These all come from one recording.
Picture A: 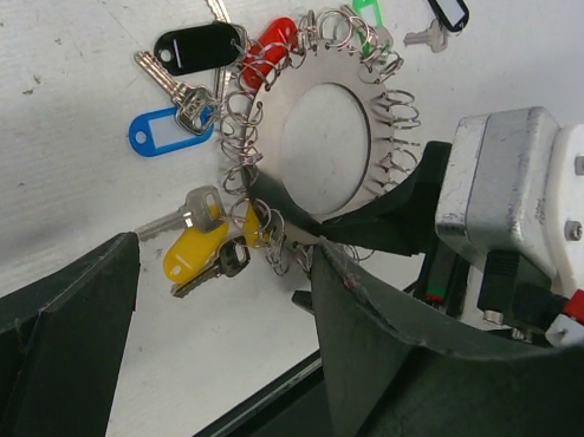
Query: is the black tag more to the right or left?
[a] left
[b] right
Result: [a]
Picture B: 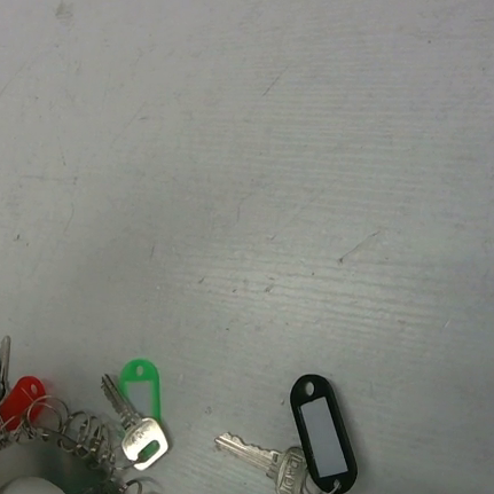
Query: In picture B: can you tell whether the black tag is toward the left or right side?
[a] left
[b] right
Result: [b]
